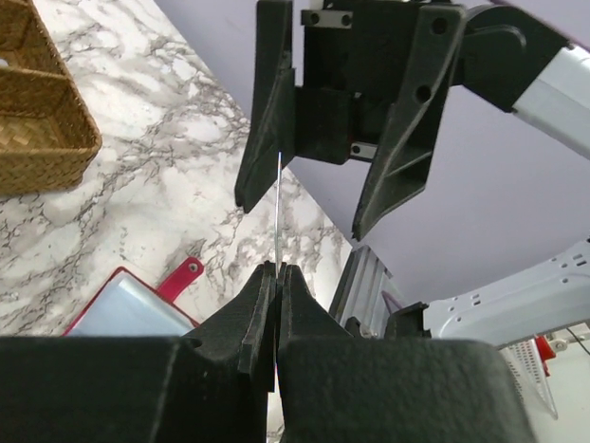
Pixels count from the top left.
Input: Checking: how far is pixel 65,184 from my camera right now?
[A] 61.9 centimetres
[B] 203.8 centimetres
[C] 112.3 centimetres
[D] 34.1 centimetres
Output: D
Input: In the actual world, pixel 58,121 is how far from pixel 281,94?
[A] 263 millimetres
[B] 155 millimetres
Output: A
